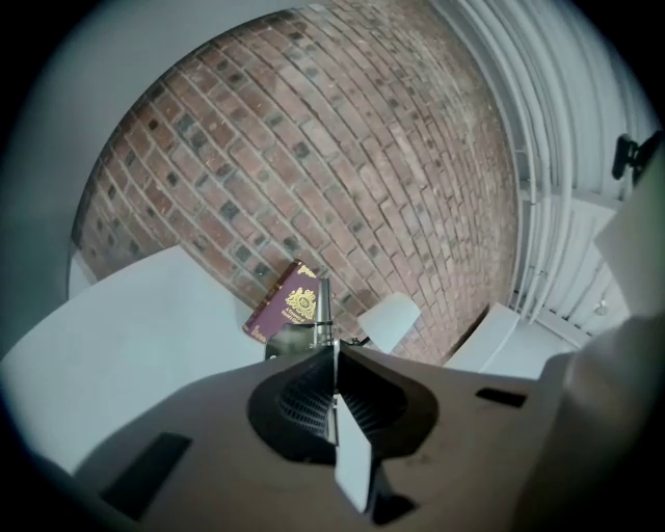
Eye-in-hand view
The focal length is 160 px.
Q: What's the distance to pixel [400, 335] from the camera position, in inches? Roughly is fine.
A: 18 inches
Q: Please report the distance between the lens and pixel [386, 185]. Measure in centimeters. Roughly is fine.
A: 44 centimeters
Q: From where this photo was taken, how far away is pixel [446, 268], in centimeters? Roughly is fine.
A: 66 centimeters
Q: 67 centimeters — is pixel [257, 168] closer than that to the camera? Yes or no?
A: yes
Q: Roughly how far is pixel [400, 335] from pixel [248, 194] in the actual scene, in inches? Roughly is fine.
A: 23 inches
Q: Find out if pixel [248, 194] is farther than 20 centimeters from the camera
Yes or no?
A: yes
